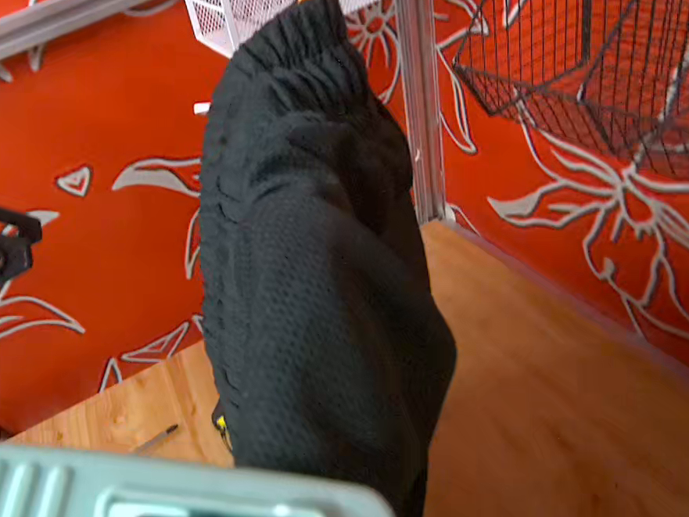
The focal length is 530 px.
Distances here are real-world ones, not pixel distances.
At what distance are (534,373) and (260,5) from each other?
45.4cm

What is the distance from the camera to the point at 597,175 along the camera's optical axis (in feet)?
2.017

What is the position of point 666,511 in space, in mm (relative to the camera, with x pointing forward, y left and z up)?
(476, -259, -196)

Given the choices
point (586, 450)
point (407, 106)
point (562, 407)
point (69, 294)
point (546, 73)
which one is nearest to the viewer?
point (586, 450)

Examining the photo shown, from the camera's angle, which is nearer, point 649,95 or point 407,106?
point 649,95

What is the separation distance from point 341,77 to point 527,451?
46.5 cm

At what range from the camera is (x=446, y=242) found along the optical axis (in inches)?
32.33

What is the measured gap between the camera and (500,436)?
21.74 inches

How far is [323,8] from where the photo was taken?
167 millimetres

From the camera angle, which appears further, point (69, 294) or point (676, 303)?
point (69, 294)

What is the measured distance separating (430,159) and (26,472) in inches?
32.30

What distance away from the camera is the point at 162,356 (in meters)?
0.771

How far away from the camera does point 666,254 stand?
58.1 cm

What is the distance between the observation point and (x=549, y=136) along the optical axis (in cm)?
65.1

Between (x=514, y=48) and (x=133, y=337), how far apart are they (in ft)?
1.977

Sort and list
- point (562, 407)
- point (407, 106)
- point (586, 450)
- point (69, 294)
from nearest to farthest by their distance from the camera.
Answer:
point (586, 450) < point (562, 407) < point (69, 294) < point (407, 106)

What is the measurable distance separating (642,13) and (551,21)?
9.6 centimetres

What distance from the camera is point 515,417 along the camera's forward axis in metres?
0.565

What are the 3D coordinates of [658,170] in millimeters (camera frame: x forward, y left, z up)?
(554, -289, 76)

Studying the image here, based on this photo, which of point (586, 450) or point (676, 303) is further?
point (676, 303)

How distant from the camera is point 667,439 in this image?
0.527 meters

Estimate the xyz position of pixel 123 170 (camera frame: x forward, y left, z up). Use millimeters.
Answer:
(630, 282, 103)

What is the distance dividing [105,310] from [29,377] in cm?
13.8
